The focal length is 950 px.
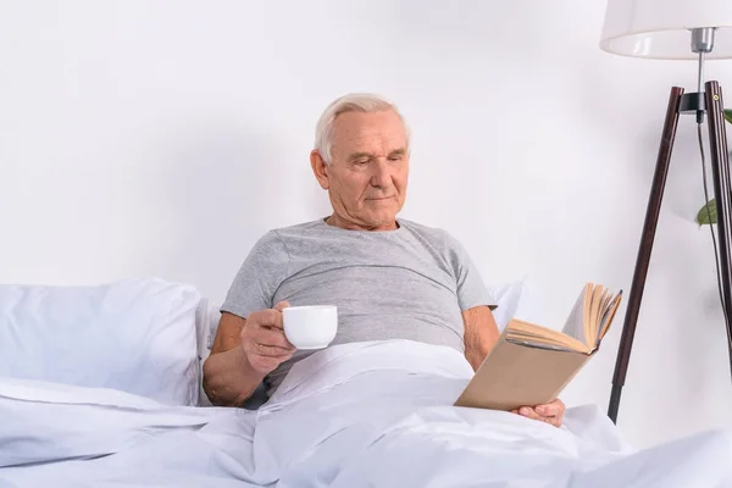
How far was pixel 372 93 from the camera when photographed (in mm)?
2473

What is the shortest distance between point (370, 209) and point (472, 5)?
32.9 inches

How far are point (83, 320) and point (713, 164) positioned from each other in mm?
1621

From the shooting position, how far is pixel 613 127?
2.83m

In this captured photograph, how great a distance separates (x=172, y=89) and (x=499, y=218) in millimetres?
993

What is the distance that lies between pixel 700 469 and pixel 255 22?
177 centimetres

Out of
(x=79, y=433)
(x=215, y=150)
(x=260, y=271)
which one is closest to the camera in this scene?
(x=79, y=433)

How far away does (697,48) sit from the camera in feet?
8.14

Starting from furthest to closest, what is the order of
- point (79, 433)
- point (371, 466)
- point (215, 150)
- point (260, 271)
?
point (215, 150), point (260, 271), point (79, 433), point (371, 466)

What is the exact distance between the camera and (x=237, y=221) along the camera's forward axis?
2525 mm

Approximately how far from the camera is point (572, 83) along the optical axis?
9.16ft

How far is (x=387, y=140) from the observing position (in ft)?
7.27

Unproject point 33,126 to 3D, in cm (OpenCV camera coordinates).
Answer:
(-83, -29, 237)

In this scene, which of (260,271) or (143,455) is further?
(260,271)

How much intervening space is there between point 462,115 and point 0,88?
1.24 meters

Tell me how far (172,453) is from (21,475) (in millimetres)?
254

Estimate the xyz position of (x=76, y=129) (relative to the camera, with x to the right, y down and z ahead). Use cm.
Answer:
(-73, -29, 240)

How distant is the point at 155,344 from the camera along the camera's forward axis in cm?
202

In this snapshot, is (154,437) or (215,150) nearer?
(154,437)

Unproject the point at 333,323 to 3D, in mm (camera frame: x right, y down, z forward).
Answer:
(-53, 132, 1562)

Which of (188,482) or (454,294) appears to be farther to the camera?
(454,294)

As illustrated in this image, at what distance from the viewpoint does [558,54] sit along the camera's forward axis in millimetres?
2777

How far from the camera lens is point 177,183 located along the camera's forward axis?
8.13 ft
